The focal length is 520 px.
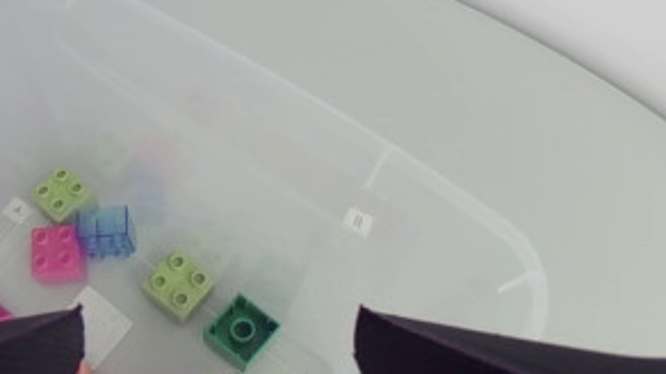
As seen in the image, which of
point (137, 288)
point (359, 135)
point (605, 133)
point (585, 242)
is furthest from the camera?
point (605, 133)

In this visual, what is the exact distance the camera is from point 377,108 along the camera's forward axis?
0.40 meters

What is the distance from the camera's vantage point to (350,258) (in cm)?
20.3

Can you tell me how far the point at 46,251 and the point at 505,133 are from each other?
1.152 feet

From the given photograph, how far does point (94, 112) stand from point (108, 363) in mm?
149

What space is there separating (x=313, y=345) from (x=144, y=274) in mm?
113

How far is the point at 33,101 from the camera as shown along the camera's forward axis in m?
0.26

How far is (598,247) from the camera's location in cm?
37.6

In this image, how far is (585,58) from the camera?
477mm

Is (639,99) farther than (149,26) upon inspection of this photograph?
Yes

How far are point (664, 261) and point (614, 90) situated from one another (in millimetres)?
178

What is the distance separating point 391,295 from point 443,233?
0.159 ft

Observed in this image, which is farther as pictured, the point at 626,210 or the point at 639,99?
the point at 639,99

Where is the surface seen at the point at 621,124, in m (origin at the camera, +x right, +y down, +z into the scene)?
(0.283, -0.059, 0.446)

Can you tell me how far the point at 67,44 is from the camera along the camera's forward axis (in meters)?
0.21

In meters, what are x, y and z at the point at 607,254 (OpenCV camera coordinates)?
(0.225, 0.052, 0.376)

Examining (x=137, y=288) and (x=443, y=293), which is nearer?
(x=443, y=293)

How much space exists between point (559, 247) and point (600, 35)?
22.5cm

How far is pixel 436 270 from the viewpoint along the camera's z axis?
179mm

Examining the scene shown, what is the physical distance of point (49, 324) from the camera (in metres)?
0.08

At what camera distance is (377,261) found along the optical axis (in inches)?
7.68

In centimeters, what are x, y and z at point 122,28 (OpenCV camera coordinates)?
(-8.1, -6.3, 18.4)

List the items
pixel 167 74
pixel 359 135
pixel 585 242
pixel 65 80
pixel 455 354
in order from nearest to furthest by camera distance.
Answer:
1. pixel 455 354
2. pixel 359 135
3. pixel 167 74
4. pixel 65 80
5. pixel 585 242
